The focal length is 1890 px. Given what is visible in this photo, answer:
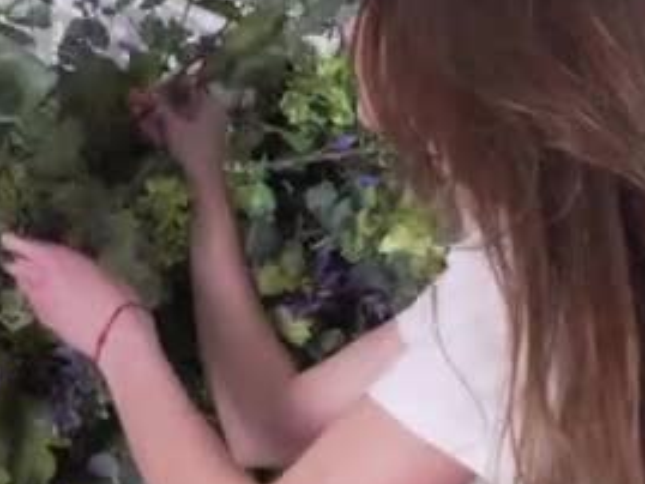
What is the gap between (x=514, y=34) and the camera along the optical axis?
864 millimetres

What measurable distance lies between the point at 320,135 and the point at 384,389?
25 centimetres

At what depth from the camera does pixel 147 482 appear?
35.7 inches

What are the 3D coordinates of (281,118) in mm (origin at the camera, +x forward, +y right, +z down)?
(1093, -24, -72)

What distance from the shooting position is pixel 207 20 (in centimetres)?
125

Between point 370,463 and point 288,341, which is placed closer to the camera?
point 370,463

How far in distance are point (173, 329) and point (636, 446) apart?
0.97 ft

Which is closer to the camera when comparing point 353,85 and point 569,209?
point 569,209

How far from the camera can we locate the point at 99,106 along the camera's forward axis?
101 centimetres

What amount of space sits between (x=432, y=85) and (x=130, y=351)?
191 millimetres

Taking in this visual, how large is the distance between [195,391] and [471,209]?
0.23m

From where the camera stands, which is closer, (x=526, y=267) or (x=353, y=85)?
(x=526, y=267)

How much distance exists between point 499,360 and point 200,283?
0.20 m

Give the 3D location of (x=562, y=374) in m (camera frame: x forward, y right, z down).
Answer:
(0.85, 0.11, 0.06)

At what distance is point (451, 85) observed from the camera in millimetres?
861

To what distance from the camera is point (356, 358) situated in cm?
102

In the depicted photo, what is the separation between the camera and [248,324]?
1.01 metres

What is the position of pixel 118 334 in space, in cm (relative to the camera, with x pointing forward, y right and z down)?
(90, -10, 4)

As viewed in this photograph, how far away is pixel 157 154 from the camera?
3.36 ft

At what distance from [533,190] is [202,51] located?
0.95ft

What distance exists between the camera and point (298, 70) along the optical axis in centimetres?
108
